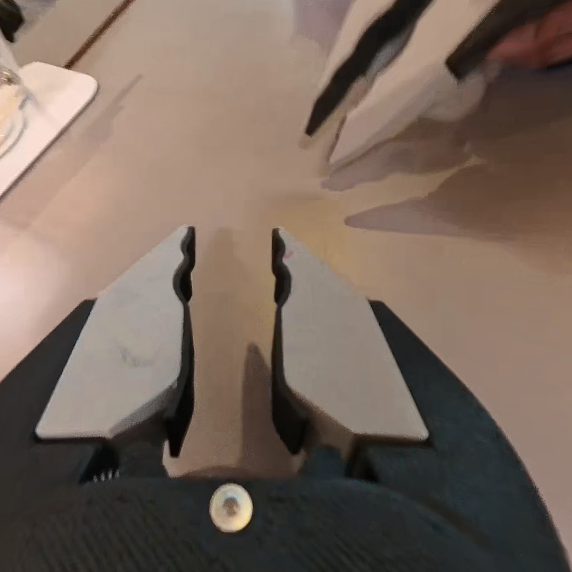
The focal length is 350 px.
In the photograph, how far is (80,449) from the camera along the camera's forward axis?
2.29 inches

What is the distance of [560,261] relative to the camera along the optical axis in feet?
0.614

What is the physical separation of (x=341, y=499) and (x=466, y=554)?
0.62 inches

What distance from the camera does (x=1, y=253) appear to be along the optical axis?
266 mm

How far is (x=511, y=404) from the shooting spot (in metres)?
0.169

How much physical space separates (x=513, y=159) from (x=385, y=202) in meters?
0.070

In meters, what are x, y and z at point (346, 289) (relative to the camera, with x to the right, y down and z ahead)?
(0.015, 0.000, 0.102)

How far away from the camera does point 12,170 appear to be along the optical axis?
0.303 meters

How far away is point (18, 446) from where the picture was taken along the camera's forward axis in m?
0.056

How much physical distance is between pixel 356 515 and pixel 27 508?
0.158 ft

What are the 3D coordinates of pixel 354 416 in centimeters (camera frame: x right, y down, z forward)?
(1.2, 2.4, 7.1)

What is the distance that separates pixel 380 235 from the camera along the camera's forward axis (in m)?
0.209

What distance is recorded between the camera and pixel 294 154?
0.800 feet

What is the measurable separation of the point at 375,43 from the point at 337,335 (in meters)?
0.164

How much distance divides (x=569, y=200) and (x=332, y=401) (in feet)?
0.629

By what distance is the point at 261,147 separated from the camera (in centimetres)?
25.2

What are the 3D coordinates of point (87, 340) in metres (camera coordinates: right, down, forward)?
(-0.046, 0.012, 0.076)
